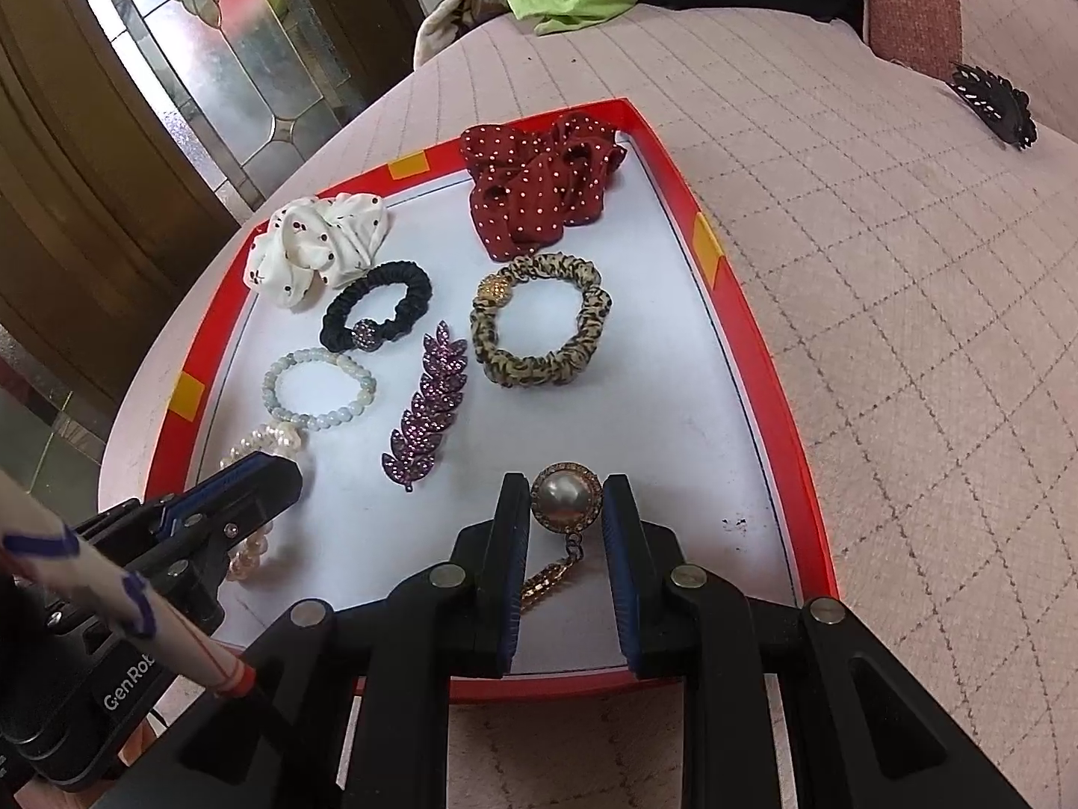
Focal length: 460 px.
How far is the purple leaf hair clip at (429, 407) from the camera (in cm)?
16.3
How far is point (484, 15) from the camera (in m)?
0.52
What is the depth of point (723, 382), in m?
0.14
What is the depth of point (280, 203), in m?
0.37
